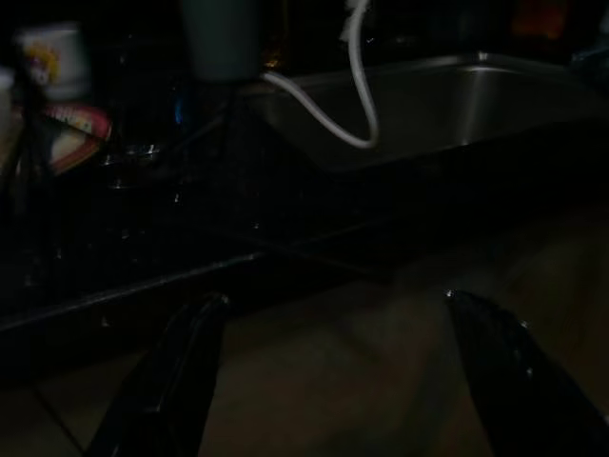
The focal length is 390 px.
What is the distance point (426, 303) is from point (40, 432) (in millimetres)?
289

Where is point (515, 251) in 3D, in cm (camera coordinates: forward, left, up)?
(34.4, -18.5, -2.0)

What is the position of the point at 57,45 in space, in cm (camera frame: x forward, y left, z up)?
(49.8, 32.7, 24.0)

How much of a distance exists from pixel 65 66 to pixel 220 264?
0.480 meters

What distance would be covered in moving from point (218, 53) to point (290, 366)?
0.445 metres

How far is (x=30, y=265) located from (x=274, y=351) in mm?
167

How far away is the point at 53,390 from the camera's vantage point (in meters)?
0.214

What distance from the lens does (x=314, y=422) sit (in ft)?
1.218

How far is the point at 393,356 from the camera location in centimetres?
36.3

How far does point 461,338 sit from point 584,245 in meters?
0.365

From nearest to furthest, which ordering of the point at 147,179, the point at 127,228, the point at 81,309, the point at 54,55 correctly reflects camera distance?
the point at 81,309 < the point at 127,228 < the point at 147,179 < the point at 54,55

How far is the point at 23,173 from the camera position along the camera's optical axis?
0.278m

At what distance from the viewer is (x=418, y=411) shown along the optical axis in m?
0.450

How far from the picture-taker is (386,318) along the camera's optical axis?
0.327 metres

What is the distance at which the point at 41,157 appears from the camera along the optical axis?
300mm

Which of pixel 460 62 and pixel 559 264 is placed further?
pixel 460 62

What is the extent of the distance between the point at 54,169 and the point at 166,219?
0.111 m

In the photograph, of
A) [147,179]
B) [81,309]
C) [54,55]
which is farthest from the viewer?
[54,55]

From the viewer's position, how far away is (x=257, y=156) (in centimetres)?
33.2

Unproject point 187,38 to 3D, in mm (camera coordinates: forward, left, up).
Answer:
(552, 174, 275)

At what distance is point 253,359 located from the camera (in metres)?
0.287

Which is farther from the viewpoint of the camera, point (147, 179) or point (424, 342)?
point (424, 342)
